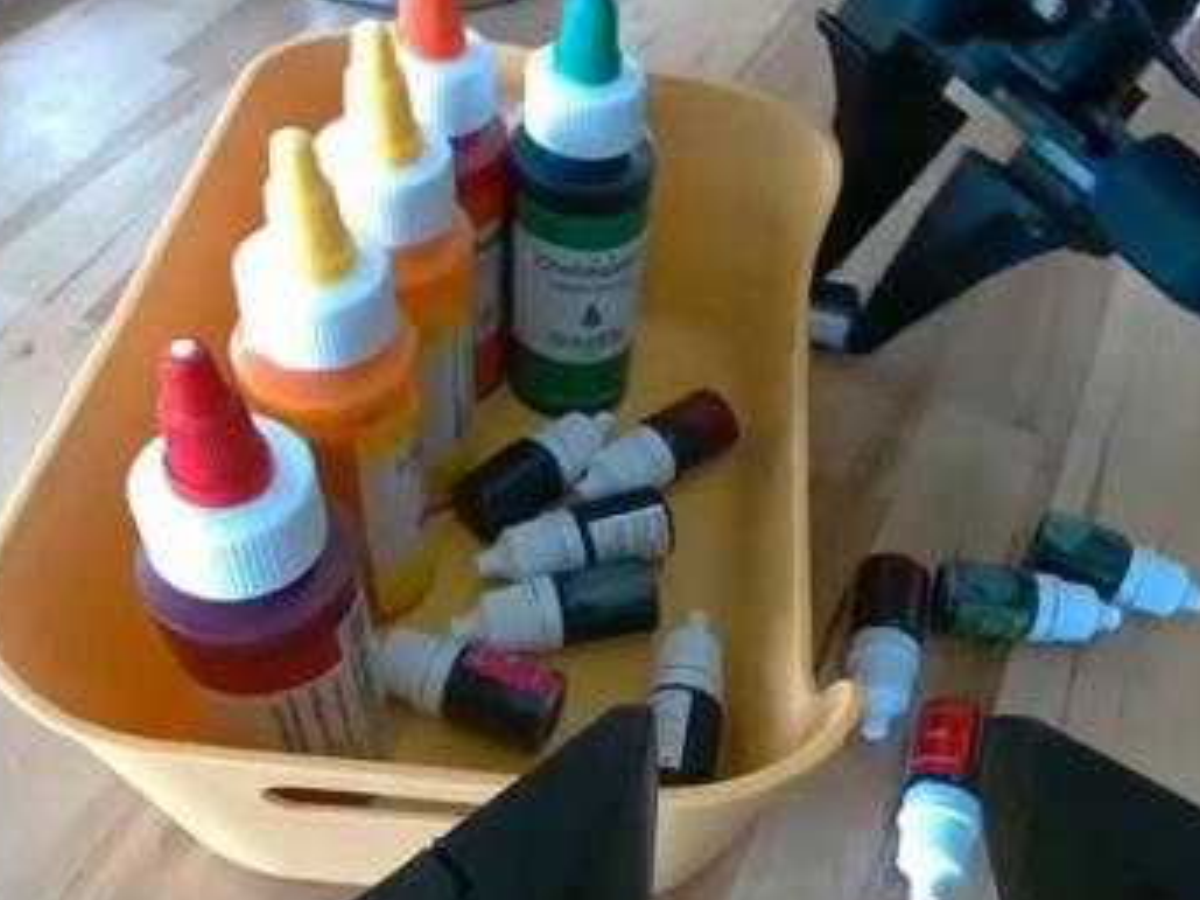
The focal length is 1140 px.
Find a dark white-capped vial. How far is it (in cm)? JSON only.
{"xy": [547, 614], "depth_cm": 26.4}
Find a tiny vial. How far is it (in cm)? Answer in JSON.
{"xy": [603, 530], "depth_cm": 27.8}
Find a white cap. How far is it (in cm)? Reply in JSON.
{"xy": [229, 551], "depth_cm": 16.8}
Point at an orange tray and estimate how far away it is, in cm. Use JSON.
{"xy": [306, 814], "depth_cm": 18.6}
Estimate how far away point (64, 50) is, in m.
0.393
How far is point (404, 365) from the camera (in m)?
0.217
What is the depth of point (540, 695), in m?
0.246
